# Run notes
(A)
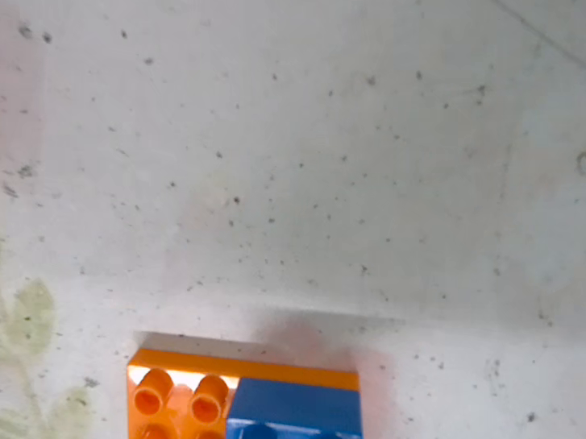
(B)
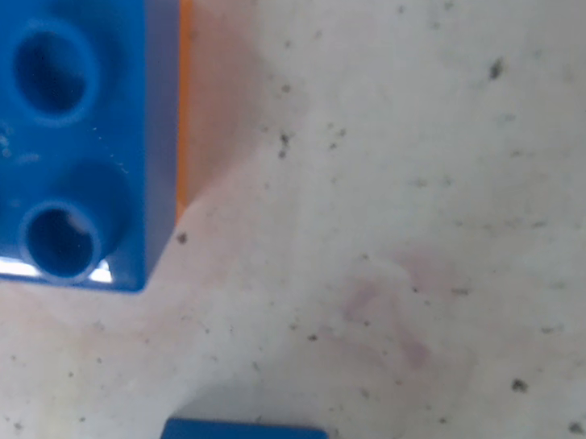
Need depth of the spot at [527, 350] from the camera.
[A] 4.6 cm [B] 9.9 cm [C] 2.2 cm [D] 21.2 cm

B

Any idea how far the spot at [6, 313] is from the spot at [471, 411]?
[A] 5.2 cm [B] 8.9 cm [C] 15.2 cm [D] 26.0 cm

B

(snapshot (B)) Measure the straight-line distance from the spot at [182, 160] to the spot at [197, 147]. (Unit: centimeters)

0.3 cm

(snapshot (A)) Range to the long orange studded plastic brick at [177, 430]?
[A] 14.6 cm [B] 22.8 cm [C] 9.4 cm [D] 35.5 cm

A

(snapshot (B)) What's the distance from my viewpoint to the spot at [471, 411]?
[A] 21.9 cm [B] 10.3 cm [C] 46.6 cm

B

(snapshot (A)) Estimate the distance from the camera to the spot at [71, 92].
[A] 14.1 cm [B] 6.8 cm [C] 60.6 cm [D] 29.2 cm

A

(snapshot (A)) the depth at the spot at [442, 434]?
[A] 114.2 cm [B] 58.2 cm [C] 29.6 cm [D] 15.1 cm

D

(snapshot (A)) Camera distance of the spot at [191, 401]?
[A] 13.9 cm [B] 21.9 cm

A

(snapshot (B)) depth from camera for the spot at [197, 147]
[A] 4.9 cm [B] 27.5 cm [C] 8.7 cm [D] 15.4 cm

C

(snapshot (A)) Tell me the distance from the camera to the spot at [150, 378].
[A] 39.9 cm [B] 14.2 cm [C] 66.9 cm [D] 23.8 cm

B

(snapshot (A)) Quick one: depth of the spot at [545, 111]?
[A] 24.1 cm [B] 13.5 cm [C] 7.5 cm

B

